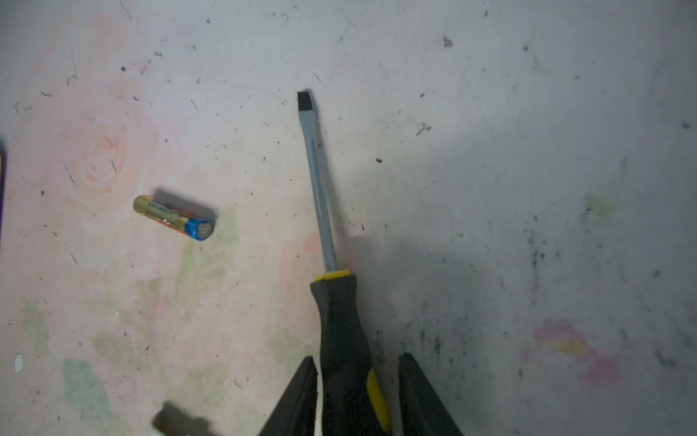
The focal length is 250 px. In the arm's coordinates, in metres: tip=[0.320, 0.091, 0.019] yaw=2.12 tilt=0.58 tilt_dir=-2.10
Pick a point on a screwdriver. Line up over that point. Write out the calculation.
Screwdriver: at (354, 409)
Where the gripper would land: (351, 369)
Offset right in the picture: about 0.005 m
Offset up in the picture: about -0.005 m
Picture right, in the arm's axes = (cos(yaw), sin(yaw)) = (cos(2.12), sin(2.12)) = (-0.522, 0.853)
Picture up, in the arm's axes = (-sin(yaw), cos(yaw)) = (-0.853, -0.522)
Move = offset right * picture right + offset up * picture up = 0.005 * (-0.522, 0.853) + (-0.005) * (-0.853, -0.522) = (0.002, 0.007) m
Target = tip + move = (0.320, 0.091) + (0.002, 0.007) = (0.322, 0.098) m
Distance to move = sqrt(0.002^2 + 0.007^2) = 0.007 m
Already lined up (within 0.02 m)? 0.007 < 0.02, so yes
